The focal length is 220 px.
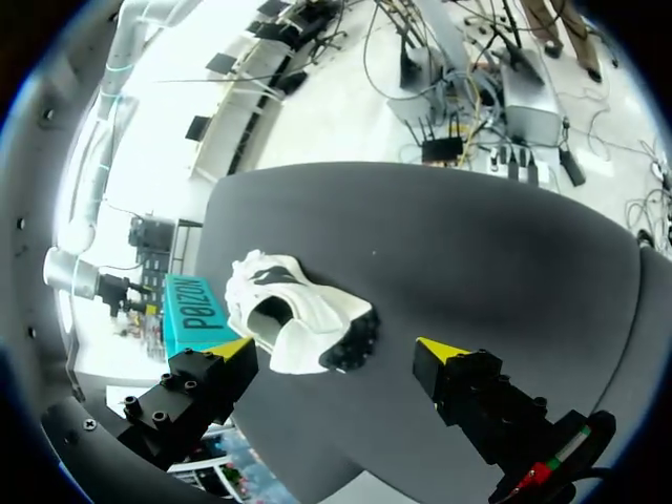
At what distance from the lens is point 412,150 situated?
3.142 ft

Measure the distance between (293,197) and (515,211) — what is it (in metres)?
0.338

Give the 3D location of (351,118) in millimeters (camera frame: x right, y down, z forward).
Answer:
(109, -1049, 1429)

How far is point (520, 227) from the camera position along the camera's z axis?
14.9 centimetres

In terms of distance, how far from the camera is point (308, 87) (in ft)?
6.443

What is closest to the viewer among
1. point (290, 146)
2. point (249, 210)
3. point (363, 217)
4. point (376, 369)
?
point (376, 369)

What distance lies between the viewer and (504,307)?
5.96 inches

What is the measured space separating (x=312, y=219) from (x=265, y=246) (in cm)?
13.9

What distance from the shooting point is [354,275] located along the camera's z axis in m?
0.269

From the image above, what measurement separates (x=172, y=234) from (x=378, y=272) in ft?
9.064

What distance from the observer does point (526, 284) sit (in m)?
0.140

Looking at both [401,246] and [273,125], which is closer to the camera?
[401,246]

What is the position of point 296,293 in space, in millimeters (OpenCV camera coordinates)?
(-40, 36, 218)

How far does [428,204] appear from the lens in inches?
8.49

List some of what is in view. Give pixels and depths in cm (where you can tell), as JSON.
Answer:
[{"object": "shoebox", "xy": [194, 309], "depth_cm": 49.3}, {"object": "sneaker", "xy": [295, 316]}]

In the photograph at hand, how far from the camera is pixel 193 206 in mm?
2519

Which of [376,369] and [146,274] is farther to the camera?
[146,274]

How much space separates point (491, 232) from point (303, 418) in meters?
0.370
